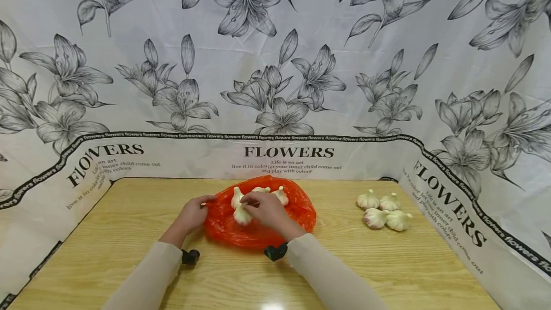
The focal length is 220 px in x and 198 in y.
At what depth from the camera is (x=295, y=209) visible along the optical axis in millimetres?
641

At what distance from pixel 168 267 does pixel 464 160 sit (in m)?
0.723

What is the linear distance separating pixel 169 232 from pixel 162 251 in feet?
0.166

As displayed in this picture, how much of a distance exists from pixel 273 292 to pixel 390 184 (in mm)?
580

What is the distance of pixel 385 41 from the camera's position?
1.816 ft

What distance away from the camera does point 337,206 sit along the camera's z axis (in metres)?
0.700

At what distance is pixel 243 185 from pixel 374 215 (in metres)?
0.382

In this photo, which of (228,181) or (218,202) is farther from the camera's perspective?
(228,181)

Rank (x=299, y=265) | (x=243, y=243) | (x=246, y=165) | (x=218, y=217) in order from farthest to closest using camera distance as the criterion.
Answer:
1. (x=246, y=165)
2. (x=218, y=217)
3. (x=243, y=243)
4. (x=299, y=265)

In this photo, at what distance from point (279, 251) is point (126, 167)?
609 mm

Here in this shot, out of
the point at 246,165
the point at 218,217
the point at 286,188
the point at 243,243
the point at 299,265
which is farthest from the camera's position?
the point at 246,165

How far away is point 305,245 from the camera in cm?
43.1

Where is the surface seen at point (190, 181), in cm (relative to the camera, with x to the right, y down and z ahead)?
(-29.7, 10.2, 76.5)

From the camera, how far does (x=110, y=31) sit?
1.630 feet

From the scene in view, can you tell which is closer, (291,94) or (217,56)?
(217,56)

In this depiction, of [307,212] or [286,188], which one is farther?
[286,188]

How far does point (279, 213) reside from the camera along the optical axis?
0.480 m

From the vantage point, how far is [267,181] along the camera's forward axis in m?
0.696

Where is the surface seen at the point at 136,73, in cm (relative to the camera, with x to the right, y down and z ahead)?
(-35.5, -23.2, 55.6)

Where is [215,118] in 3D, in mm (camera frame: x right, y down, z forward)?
(-179, -118, 649)

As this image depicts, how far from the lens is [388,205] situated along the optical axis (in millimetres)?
675

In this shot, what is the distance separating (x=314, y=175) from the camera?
2.630 ft

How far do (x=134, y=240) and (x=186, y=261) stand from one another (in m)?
0.171
